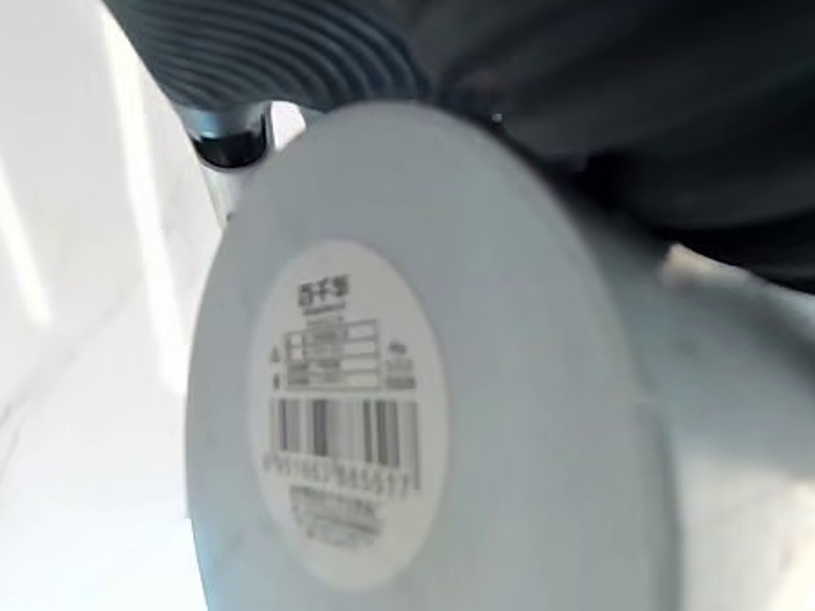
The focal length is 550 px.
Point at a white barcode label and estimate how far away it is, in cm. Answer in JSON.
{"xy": [349, 394], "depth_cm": 7.6}
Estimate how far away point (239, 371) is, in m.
0.092
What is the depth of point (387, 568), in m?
0.072
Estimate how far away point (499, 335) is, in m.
0.062
